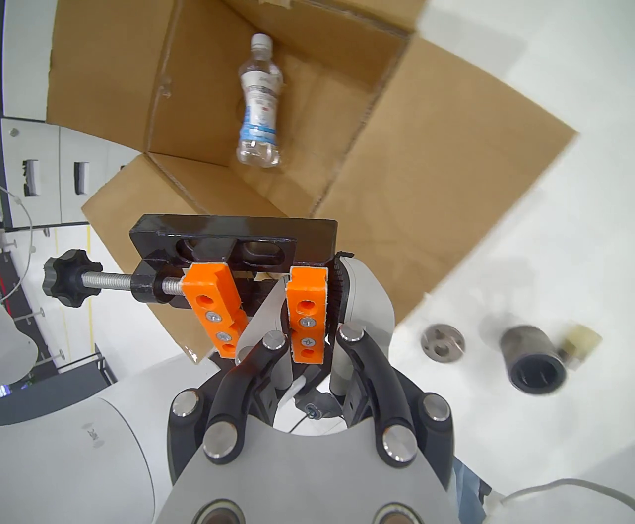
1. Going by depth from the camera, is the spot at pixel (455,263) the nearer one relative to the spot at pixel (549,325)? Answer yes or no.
yes
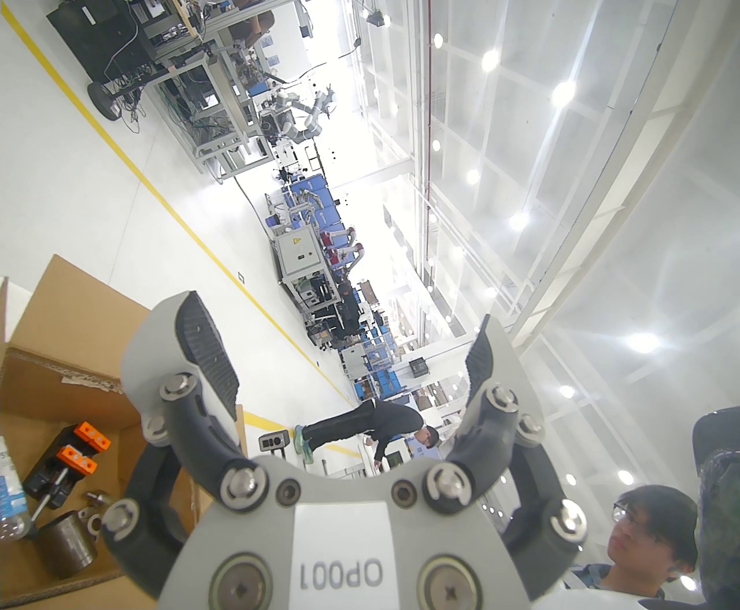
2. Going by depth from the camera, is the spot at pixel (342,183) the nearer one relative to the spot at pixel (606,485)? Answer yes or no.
no
